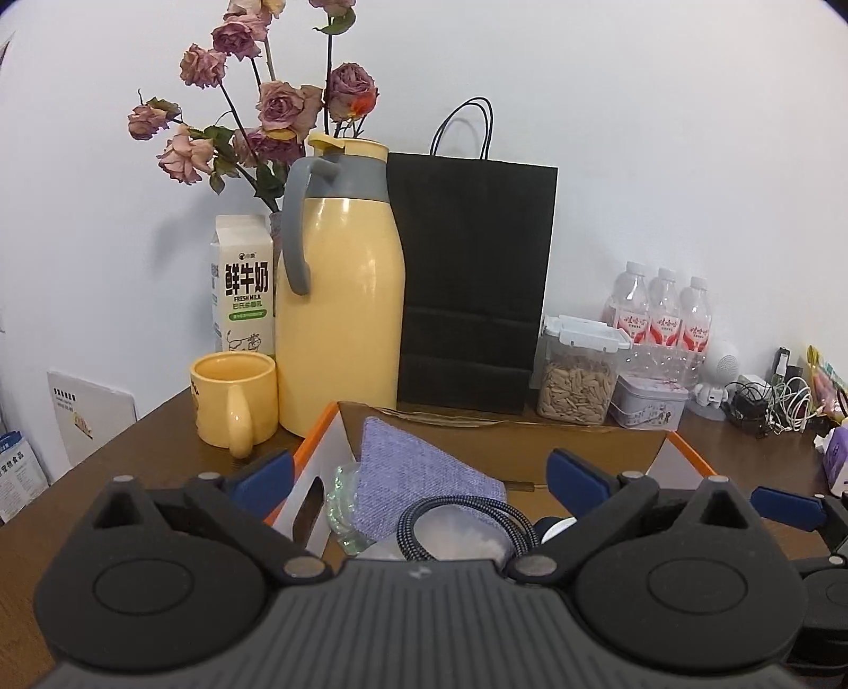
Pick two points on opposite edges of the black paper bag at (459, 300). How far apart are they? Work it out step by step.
Physical size ≈ 32.8 cm
Endpoints: (449, 406), (473, 159)
Size in pixels = √((473 - 449)² + (406 - 159)²) = 248 px
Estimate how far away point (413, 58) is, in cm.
50.3
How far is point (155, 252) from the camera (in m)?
0.641
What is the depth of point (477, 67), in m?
0.499
